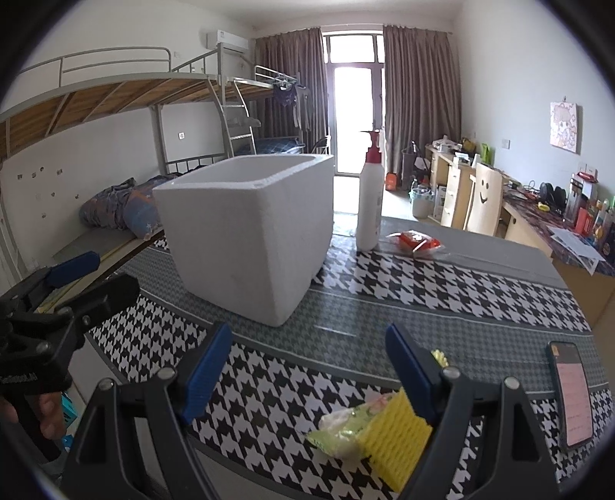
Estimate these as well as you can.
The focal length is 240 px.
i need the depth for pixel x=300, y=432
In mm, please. It's 156 millimetres away.
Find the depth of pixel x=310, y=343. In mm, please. 238 millimetres.
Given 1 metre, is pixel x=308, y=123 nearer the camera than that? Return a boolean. False
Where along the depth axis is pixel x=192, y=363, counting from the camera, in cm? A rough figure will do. I'd estimate 8 centimetres.
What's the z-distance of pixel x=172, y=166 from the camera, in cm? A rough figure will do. Depth: 221 centimetres.
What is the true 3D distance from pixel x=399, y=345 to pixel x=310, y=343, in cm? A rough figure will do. About 16 centimetres, straight-line.
